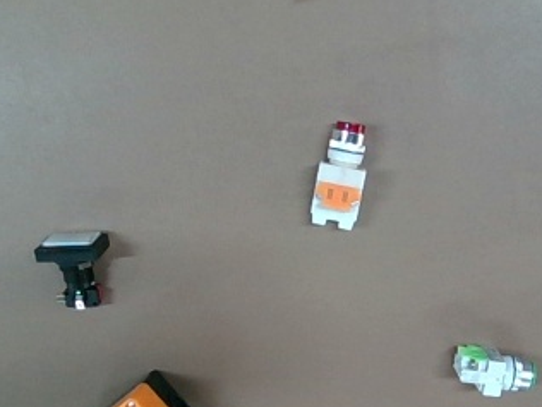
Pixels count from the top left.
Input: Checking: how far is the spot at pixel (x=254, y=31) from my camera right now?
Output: about 534 millimetres
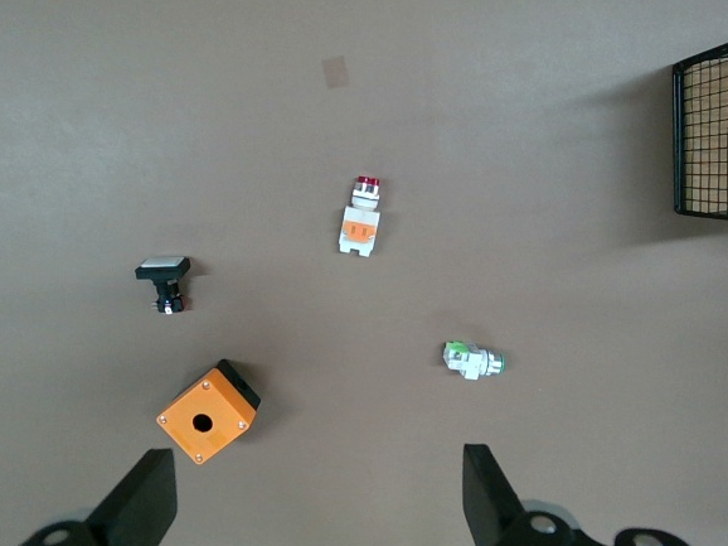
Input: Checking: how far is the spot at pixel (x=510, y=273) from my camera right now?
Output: about 551 millimetres
